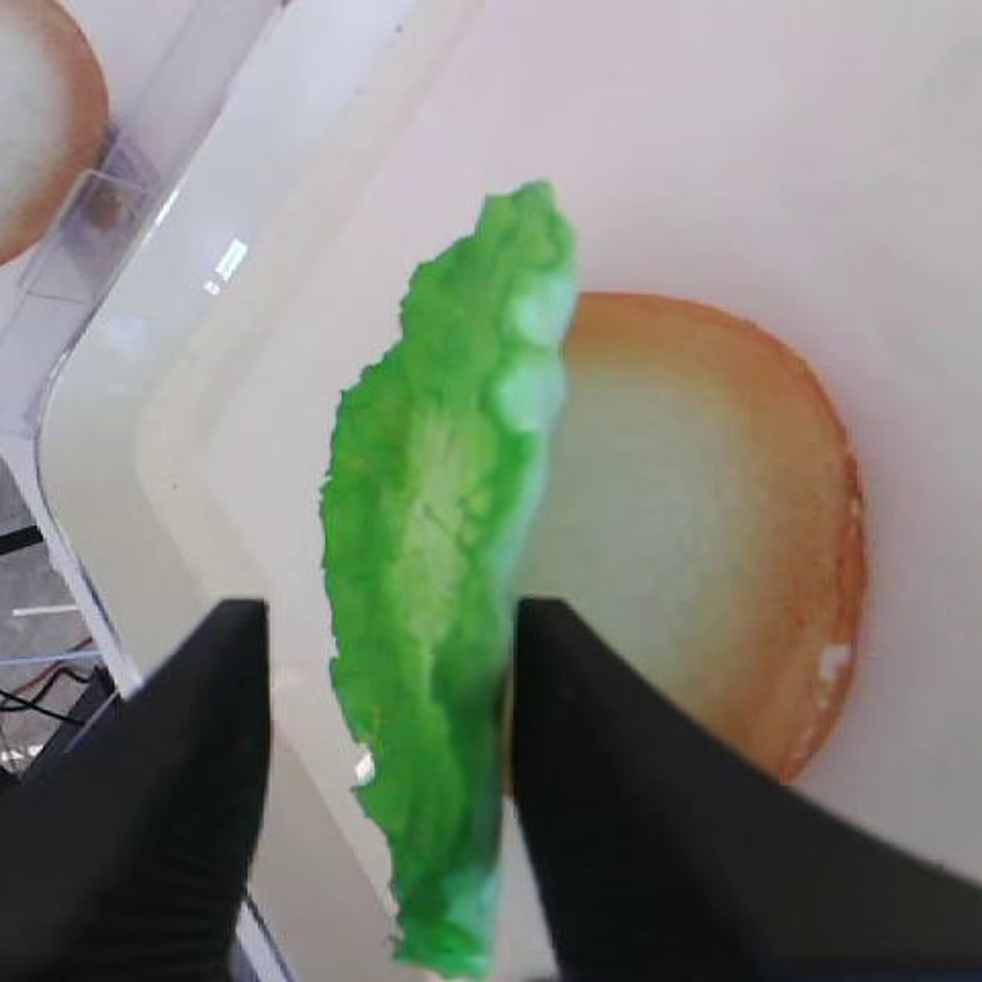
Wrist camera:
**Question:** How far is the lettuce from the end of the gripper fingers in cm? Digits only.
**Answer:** 2.3

